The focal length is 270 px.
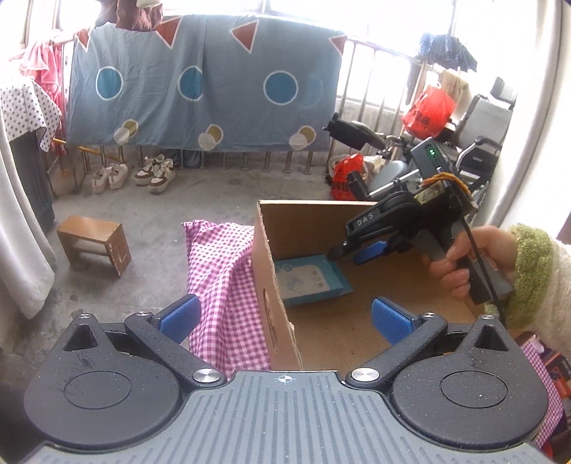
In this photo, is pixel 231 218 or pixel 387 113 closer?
pixel 231 218

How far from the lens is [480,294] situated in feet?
0.71

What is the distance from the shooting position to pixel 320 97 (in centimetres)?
144.9

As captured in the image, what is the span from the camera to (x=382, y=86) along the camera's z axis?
1.48 m

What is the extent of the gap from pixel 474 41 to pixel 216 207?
2.19m

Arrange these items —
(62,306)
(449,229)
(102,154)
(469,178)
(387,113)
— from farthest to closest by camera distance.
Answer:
1. (387,113)
2. (102,154)
3. (469,178)
4. (62,306)
5. (449,229)

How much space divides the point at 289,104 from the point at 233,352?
1474 mm

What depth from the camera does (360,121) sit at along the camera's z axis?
63.69 inches

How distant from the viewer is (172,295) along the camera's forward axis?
864 mm

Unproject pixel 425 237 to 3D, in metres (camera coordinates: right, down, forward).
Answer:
(0.152, 0.003, 0.266)

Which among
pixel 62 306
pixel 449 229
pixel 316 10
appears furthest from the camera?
pixel 316 10

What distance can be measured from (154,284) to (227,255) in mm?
647

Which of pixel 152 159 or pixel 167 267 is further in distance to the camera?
pixel 152 159

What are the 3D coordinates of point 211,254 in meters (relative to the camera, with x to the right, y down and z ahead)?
(-0.116, 0.030, 0.402)

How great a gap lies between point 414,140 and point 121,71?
1664 millimetres

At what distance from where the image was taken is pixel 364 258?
1.182 ft

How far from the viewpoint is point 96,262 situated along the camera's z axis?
89.2cm

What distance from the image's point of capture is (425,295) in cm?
40.2

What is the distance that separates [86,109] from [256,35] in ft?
3.57

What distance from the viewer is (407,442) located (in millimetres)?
33

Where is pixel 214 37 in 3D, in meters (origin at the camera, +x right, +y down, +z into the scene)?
(-0.390, -1.065, 1.121)

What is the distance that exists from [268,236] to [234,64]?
51.57 inches
